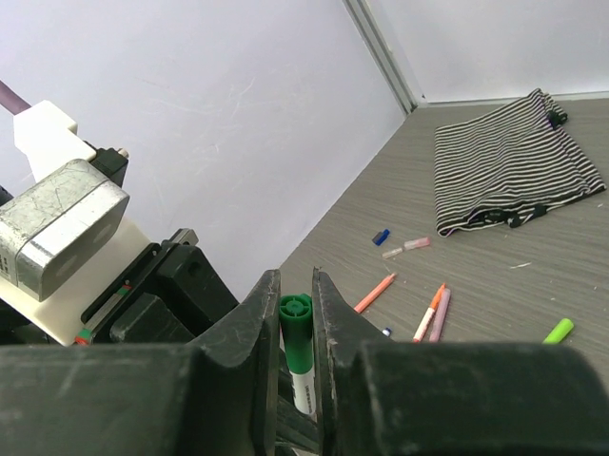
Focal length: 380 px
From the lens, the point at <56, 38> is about 22.3in away.
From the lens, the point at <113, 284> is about 6.6in away.
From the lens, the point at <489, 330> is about 17.6in away.
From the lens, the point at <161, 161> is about 27.0in away.
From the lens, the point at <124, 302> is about 6.2in away.
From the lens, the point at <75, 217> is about 4.8in away.
